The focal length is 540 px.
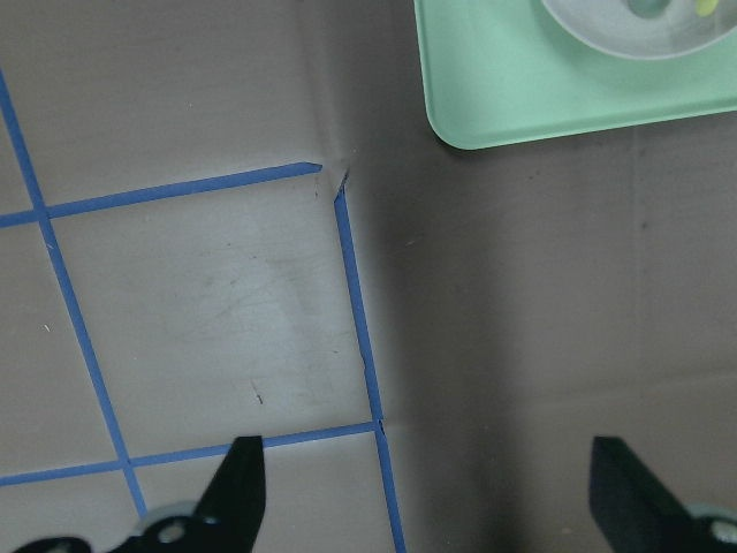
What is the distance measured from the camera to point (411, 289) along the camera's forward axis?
0.458 metres

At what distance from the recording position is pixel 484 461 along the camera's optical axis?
508 millimetres

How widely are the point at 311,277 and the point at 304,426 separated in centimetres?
14.4

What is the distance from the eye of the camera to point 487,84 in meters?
0.411

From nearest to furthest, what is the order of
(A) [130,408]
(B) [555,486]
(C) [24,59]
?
(C) [24,59] → (A) [130,408] → (B) [555,486]

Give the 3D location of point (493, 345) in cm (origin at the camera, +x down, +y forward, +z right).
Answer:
(6.1, 47.4, 10.1)

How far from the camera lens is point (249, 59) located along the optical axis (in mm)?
402

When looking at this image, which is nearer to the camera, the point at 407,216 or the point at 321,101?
the point at 321,101

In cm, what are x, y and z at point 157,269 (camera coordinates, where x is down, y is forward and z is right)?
(-0.6, 44.7, -18.3)

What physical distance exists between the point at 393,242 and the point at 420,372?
122 mm

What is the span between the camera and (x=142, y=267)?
0.446 metres

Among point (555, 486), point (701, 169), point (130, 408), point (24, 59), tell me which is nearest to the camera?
point (24, 59)

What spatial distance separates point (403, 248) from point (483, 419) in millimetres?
179

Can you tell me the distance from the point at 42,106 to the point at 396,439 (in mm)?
402

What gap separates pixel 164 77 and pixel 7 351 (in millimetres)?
276

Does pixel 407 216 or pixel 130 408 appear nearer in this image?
pixel 407 216

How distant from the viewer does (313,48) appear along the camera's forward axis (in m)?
0.401

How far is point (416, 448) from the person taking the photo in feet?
1.648

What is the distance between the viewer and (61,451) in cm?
49.6

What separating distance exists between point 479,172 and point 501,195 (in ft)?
0.086

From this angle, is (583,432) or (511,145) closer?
(511,145)

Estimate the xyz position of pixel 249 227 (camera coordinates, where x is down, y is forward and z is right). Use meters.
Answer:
(-0.040, 0.439, -0.105)

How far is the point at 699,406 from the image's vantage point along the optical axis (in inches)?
19.56
